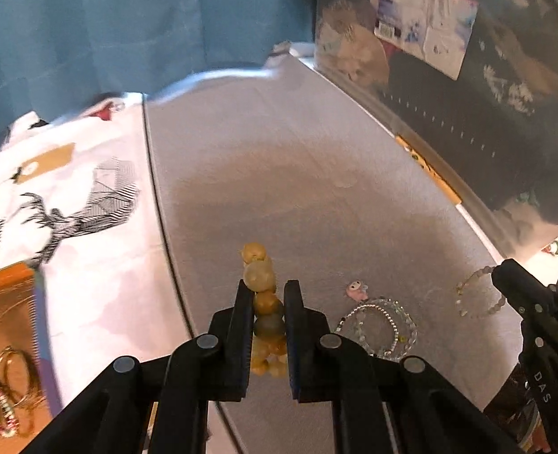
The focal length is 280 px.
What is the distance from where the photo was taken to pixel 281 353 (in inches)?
4.45

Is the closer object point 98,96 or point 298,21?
point 98,96

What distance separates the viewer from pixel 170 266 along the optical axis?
24.2 cm

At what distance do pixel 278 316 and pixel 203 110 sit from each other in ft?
1.251

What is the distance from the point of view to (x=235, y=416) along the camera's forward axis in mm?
173

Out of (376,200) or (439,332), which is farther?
(376,200)

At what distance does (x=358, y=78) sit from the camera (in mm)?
433

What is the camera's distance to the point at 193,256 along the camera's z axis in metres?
0.250

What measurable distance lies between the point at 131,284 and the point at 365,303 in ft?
0.711

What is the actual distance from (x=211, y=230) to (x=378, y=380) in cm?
22.6

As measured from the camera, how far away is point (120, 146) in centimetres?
33.5

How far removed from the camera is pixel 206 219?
276 mm

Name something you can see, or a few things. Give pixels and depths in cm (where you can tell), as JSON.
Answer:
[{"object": "white printed cloth", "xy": [71, 199], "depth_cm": 27.3}, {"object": "clear storage bin", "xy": [496, 92]}, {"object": "grey mat", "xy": [294, 190], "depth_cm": 31.1}]

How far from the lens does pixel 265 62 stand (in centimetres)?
51.8

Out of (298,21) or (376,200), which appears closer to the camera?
(376,200)

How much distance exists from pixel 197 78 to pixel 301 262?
1.400 ft

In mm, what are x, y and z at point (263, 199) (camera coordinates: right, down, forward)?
(-17, -30, 300)

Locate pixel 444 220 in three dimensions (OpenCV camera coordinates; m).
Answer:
(0.205, -0.007, 0.298)
